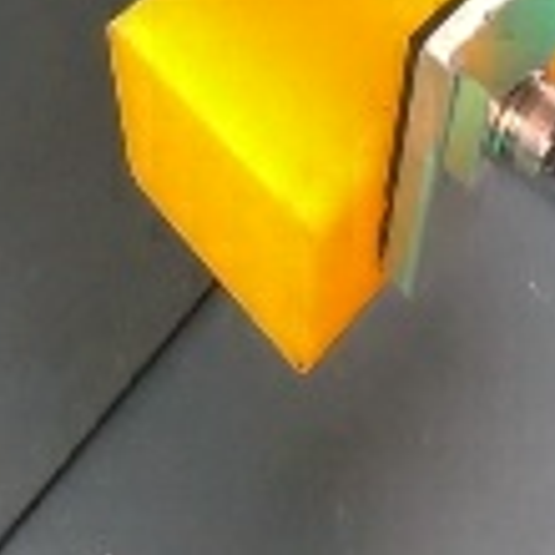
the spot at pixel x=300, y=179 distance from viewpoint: 12 centimeters.
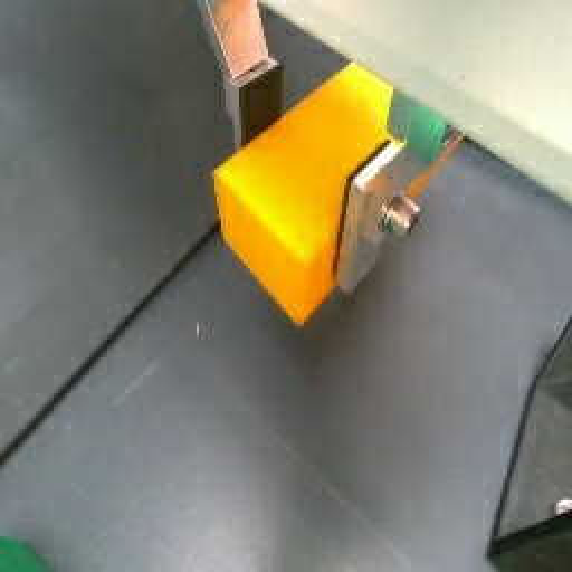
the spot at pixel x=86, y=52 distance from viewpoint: 20 centimeters.
